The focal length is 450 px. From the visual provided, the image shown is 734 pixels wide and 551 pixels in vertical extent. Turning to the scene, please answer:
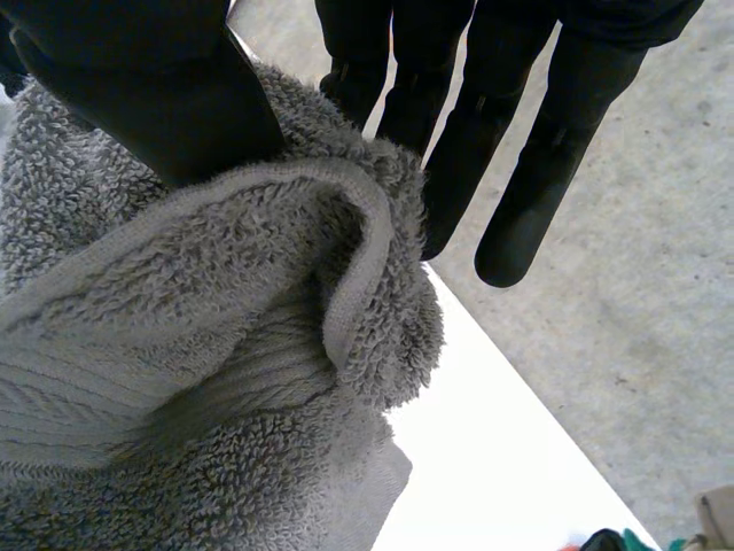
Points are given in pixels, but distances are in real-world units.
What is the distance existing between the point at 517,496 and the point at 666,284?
342 mm

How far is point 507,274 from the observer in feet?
0.409

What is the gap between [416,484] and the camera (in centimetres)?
35.7

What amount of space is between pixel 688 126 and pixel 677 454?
0.417m

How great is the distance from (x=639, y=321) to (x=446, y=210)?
0.580 m

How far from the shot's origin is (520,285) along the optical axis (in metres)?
0.673

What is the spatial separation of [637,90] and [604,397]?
1.352 ft

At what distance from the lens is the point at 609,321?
0.613 metres

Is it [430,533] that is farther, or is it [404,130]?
[430,533]

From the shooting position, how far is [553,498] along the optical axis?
48.6 cm

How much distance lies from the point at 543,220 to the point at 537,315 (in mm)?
585

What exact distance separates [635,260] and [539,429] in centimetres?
25.7

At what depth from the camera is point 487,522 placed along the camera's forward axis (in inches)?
15.09

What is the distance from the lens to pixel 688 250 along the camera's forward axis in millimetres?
562

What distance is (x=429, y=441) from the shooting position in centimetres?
40.6

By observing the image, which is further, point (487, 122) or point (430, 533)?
point (430, 533)

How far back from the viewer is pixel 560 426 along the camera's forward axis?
64.8cm

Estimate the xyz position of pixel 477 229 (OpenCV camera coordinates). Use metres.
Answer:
(0.178, -0.066, 0.701)

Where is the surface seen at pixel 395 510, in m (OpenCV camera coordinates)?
(0.023, 0.172, 0.324)

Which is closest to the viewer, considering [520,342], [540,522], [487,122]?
[487,122]

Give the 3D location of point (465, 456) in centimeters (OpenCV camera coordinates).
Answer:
(9.7, 17.5, 42.8)

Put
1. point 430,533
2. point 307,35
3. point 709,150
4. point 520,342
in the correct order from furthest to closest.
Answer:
point 307,35
point 520,342
point 709,150
point 430,533
